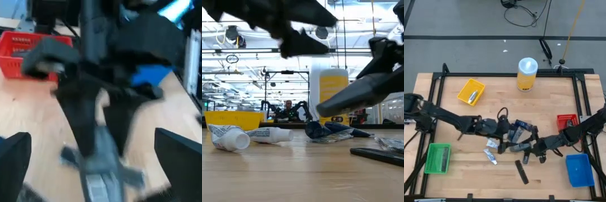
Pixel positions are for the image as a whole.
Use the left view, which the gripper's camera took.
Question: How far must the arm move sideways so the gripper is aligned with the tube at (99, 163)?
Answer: right: 0.5 in

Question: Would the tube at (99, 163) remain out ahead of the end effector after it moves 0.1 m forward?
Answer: no

